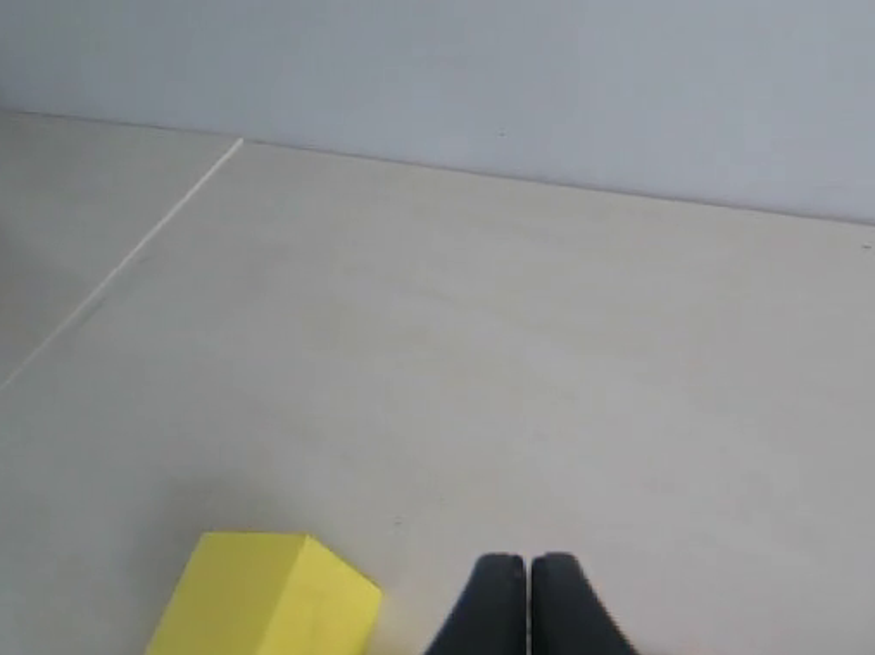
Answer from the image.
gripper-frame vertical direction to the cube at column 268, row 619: Down.
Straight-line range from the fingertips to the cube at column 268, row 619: 0.243 m.
